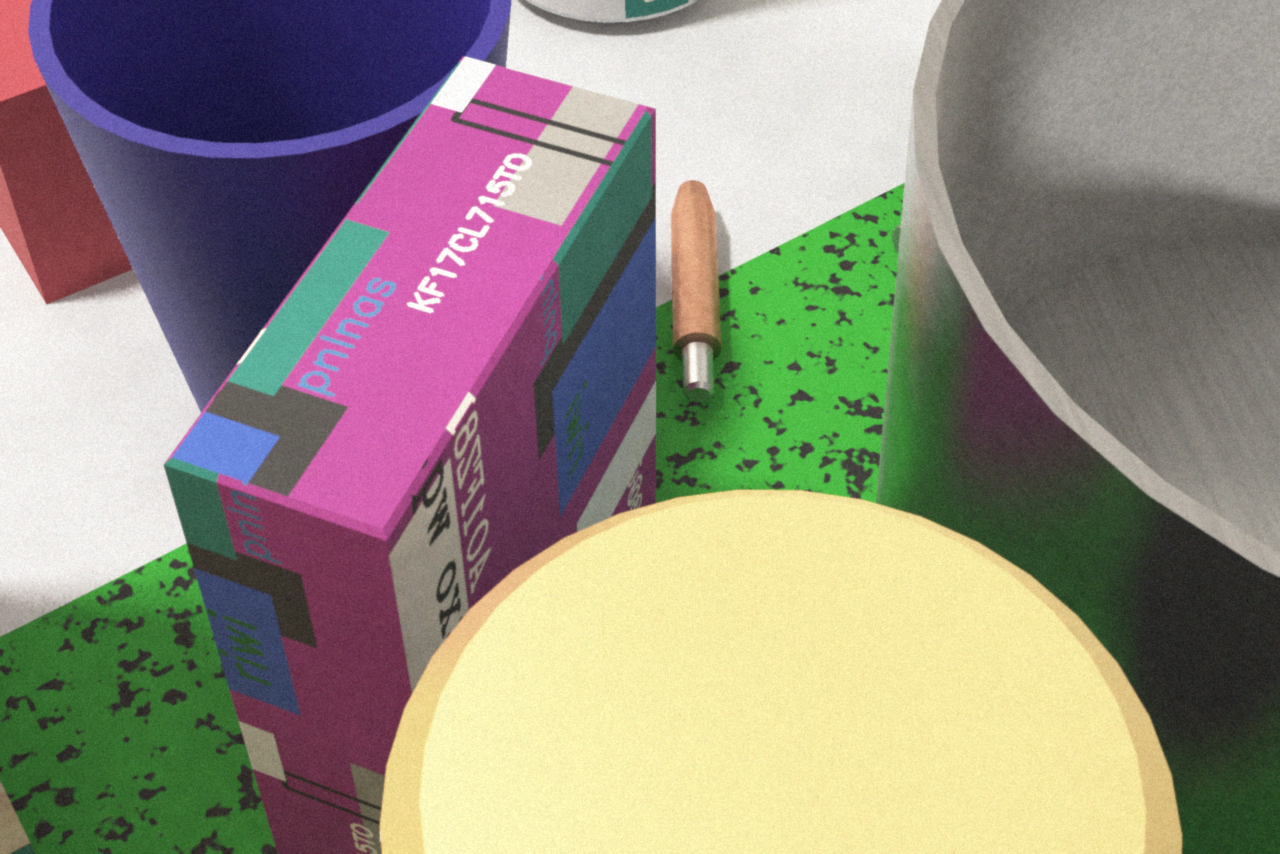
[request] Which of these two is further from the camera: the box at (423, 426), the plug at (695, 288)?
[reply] The plug
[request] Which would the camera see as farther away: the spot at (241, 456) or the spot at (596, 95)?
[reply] The spot at (596, 95)
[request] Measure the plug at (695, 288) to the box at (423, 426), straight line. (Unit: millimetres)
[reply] 141 mm
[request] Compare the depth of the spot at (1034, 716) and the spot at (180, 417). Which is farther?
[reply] The spot at (180, 417)
